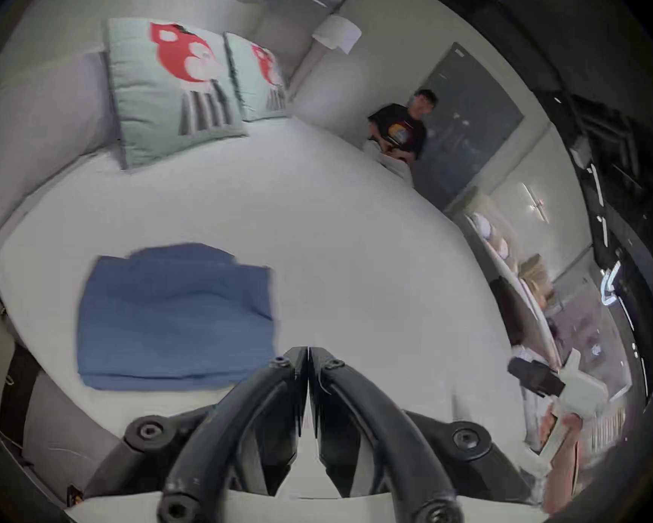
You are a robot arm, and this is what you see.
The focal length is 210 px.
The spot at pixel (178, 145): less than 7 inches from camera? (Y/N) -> N
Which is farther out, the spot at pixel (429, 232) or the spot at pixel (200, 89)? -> the spot at pixel (429, 232)
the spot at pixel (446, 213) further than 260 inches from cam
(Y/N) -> N
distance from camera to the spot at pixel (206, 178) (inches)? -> 14.6 inches
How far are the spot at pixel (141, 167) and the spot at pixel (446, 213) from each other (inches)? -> 141.2 inches
